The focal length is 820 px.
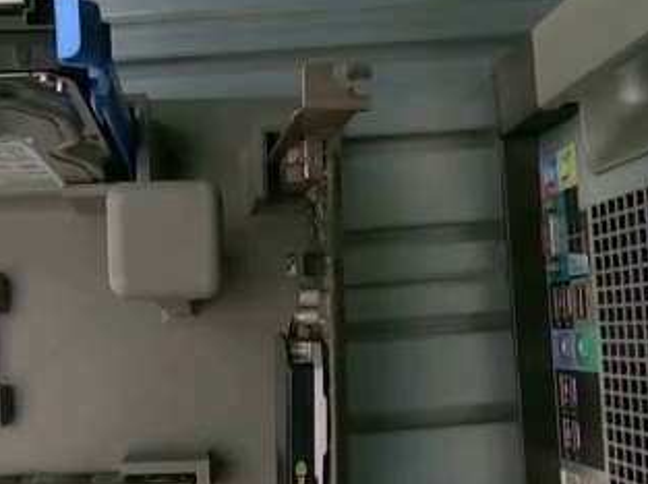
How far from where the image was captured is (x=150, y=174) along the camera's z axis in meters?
0.31

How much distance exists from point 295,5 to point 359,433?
0.612 ft

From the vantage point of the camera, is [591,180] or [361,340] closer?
[591,180]

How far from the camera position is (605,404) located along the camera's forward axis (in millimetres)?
304

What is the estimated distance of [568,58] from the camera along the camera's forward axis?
293 mm

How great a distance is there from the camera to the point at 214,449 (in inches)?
13.14

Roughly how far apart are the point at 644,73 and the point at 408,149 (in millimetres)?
117

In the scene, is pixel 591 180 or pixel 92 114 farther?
pixel 591 180

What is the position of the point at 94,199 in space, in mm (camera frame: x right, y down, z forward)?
(-89, -17, 314)

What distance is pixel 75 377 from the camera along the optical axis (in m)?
0.33

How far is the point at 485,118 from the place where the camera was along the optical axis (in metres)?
0.37

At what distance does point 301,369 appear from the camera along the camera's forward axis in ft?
0.88

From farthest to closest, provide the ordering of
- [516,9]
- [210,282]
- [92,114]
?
[516,9], [92,114], [210,282]

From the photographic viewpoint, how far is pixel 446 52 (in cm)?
37.3

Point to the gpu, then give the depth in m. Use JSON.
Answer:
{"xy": [307, 441], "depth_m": 0.265}

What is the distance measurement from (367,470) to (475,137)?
5.95 inches

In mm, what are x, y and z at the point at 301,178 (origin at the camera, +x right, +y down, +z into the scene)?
(-8, -21, 290)

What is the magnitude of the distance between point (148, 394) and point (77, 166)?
0.11 metres
